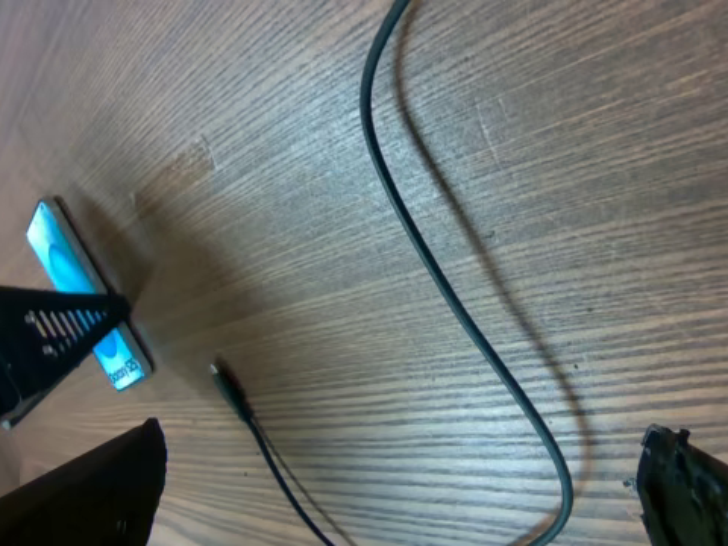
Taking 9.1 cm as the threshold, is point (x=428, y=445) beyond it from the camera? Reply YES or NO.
YES
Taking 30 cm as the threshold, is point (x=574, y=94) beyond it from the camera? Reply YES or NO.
NO
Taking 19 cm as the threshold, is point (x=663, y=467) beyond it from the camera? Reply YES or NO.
NO
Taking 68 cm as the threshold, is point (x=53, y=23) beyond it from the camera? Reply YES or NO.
NO
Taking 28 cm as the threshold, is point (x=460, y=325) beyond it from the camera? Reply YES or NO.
NO
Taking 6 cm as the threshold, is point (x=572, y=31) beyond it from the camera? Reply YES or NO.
YES
